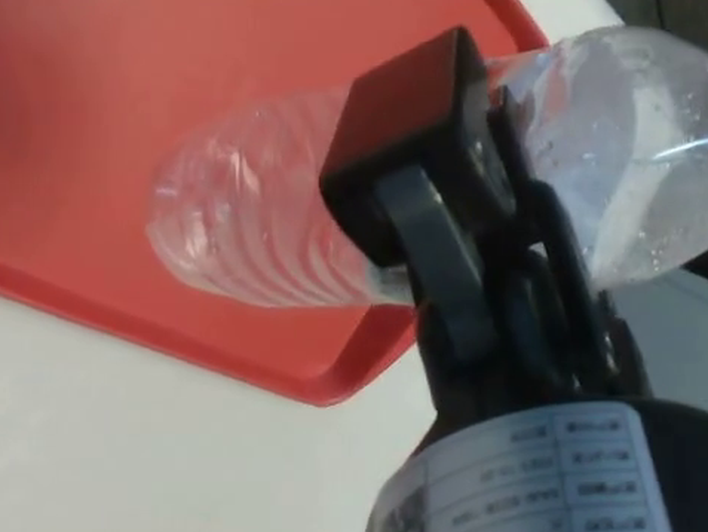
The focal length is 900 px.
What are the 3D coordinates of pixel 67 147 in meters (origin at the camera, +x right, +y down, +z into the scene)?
(-0.119, -0.049, 0.386)

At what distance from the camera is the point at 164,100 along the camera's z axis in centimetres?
40.5

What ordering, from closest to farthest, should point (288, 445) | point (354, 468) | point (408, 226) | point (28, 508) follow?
point (408, 226) → point (28, 508) → point (288, 445) → point (354, 468)

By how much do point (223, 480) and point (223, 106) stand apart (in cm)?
22.9

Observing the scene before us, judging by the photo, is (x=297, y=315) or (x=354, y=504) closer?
(x=297, y=315)

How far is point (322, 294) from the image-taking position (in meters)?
0.239

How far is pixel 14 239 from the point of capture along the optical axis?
15.28 inches

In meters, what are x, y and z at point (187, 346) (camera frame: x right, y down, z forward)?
(-0.085, 0.042, 0.466)

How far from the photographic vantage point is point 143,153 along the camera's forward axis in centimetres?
41.0

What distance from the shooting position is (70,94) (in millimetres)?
377

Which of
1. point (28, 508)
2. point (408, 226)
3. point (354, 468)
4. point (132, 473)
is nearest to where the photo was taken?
point (408, 226)

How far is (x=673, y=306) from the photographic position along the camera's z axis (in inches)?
51.41

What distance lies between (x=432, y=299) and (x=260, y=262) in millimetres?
81

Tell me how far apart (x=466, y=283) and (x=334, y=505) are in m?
0.485

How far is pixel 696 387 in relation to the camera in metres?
1.251

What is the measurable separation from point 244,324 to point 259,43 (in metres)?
0.152

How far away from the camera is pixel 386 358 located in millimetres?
546

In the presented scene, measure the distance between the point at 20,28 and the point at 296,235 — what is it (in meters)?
0.187

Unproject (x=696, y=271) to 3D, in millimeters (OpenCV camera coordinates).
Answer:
(547, 8, 1424)

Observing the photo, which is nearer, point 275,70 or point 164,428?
point 275,70

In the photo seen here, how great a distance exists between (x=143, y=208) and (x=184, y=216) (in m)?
0.184

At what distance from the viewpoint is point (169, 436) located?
1.617 ft

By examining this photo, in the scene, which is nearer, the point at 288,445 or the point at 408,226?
the point at 408,226
